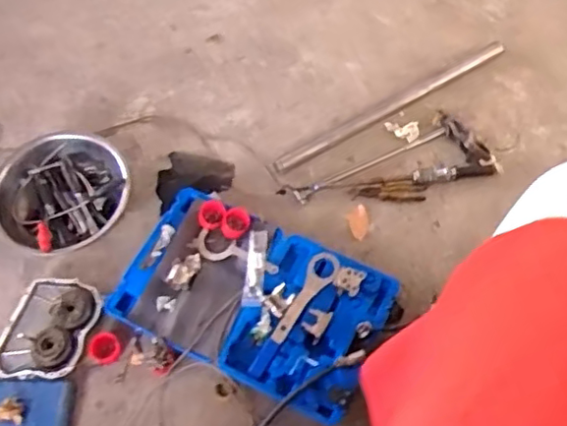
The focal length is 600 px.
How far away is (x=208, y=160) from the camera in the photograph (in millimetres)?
1798

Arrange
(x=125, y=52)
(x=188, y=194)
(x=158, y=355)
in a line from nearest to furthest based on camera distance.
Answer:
1. (x=158, y=355)
2. (x=188, y=194)
3. (x=125, y=52)

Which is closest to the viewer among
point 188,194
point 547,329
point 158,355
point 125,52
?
point 547,329

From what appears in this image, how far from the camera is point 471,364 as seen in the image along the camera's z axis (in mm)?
678

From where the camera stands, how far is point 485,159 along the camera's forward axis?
1.730 m

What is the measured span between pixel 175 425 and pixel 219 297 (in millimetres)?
323

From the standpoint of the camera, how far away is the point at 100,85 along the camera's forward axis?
1982mm

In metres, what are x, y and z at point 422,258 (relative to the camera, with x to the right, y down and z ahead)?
(0.385, 0.125, 1.642)

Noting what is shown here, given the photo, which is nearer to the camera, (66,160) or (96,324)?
(96,324)

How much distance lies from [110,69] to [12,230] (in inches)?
24.76

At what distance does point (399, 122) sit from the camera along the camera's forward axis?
1802 millimetres

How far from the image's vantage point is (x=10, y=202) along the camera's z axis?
5.704 ft

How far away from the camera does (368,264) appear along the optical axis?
1588 millimetres

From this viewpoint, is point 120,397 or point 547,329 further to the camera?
point 120,397

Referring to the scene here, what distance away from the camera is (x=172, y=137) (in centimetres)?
185.8

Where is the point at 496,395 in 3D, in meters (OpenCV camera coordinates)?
(0.228, 0.195, 0.627)

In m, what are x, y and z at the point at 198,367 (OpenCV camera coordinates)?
(-0.210, 0.382, 1.498)

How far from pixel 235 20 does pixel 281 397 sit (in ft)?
4.189

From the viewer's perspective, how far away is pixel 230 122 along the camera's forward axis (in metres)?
1.865

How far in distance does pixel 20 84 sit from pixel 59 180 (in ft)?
1.265

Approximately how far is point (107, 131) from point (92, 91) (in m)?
0.133

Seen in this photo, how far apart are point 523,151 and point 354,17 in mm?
743

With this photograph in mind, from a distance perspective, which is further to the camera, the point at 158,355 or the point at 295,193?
the point at 295,193
